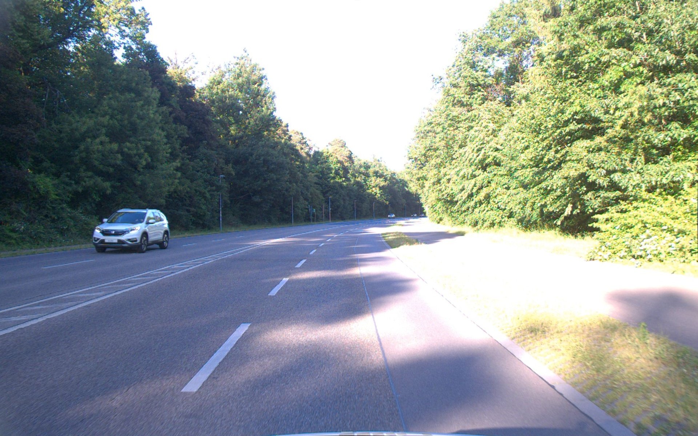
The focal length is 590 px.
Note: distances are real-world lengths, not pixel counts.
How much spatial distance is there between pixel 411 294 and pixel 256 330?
14.3 ft

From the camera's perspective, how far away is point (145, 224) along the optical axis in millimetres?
23669

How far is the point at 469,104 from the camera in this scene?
1955 inches

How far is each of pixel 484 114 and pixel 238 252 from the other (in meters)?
23.8

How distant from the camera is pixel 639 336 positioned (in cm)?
640

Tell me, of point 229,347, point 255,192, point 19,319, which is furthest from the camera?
point 255,192

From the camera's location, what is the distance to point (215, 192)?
56.0 metres

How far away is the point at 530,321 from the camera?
27.6 ft

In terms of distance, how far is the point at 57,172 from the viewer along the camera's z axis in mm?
34350

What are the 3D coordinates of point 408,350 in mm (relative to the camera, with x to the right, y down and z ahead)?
(616, 1474, 6694)

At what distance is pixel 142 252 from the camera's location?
23094 mm

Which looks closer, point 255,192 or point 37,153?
point 37,153

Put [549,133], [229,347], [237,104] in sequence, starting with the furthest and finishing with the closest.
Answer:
[237,104] → [549,133] → [229,347]

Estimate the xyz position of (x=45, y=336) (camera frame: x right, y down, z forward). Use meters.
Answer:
(-3.83, 1.45, 7.28)

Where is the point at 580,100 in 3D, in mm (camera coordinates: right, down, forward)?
(7311, -3518, 18995)

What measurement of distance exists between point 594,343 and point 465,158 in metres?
36.0

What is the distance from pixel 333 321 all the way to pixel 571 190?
15968 mm

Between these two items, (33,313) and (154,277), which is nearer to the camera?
(33,313)

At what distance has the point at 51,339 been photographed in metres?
7.21

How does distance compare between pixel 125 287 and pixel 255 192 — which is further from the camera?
pixel 255 192

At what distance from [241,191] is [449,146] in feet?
98.8

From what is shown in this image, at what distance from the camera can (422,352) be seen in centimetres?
667

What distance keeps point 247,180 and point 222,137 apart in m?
6.06
